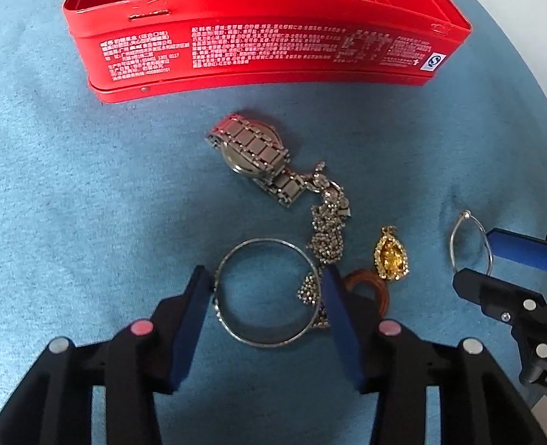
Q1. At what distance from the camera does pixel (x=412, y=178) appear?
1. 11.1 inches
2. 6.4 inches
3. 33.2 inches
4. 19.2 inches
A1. 2

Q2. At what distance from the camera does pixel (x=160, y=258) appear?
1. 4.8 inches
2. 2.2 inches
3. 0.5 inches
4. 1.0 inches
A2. 1

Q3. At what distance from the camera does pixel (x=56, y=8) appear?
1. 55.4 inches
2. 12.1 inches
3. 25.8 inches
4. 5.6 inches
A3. 4

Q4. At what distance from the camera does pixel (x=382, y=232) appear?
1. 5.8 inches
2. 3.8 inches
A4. 1

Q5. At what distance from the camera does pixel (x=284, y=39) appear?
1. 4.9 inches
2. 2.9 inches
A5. 1

